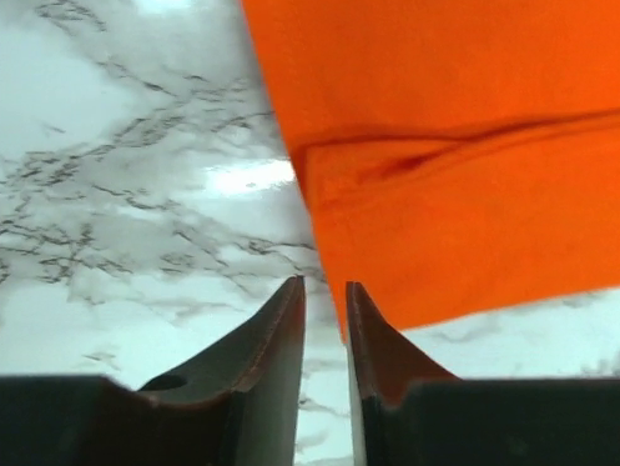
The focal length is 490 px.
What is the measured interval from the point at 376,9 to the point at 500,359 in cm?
19.1

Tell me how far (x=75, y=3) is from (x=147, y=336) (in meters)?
0.150

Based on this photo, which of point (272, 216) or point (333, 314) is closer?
point (272, 216)

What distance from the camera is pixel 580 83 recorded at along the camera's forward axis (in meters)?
0.182

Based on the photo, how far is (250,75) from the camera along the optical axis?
0.185 metres

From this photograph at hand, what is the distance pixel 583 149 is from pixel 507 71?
0.050m

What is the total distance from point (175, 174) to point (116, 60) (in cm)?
4.7

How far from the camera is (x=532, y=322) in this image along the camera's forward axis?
0.248m

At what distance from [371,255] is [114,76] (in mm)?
125

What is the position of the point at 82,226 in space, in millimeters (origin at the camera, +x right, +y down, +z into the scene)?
(-97, -3, 216)

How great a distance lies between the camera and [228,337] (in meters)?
0.099

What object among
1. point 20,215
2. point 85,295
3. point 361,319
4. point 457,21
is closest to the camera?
point 361,319

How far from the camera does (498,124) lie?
190 mm

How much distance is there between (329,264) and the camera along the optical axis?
0.219 m

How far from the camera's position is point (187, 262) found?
0.226 meters

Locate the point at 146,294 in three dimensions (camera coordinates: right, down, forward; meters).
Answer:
(-0.076, 0.029, 0.234)

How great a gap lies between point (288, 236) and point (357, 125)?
6.0 centimetres

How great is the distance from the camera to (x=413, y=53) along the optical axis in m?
0.177

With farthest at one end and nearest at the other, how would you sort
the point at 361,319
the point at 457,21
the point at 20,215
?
the point at 20,215, the point at 457,21, the point at 361,319

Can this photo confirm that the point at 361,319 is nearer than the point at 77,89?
Yes

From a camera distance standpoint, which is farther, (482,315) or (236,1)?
(482,315)

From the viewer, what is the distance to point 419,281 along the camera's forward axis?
0.225m

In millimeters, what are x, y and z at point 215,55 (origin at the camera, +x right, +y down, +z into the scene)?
(-35, -65, 182)
